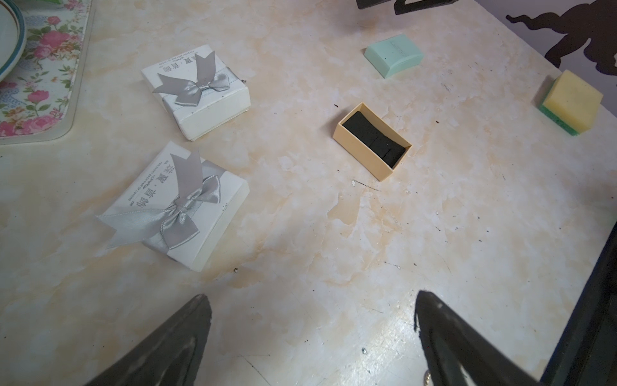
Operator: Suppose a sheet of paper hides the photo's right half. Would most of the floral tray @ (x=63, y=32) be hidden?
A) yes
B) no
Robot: B
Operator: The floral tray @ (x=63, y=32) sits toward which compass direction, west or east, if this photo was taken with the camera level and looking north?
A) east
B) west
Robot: B
